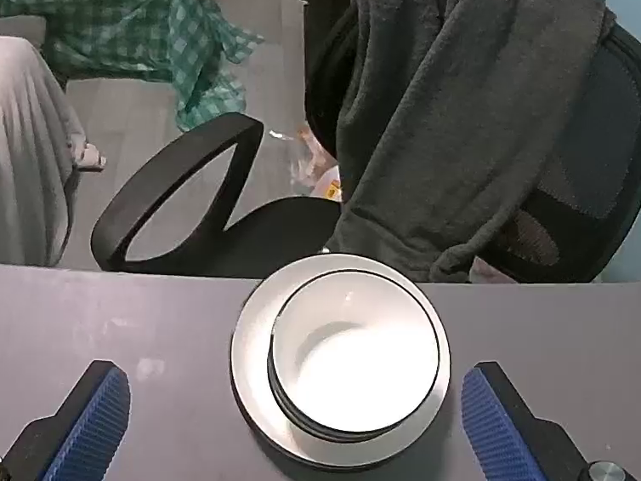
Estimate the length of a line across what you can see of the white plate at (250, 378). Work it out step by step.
Actual size ≈ 16.6 cm
Edge pixels: (241, 312), (438, 411)
Apparent size = sqrt((438 - 241)^2 + (411 - 312)^2) = 220 px
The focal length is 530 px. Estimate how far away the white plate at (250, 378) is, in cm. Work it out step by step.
Distance = focal length * actual size / apparent size = 530 * 16.6 / 220 = 40.0 cm
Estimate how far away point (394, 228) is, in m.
0.71
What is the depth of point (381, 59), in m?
0.58
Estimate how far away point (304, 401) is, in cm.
30.7
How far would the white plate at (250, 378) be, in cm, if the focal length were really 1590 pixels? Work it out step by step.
Distance = focal length * actual size / apparent size = 1590 * 16.6 / 220 = 120.0 cm
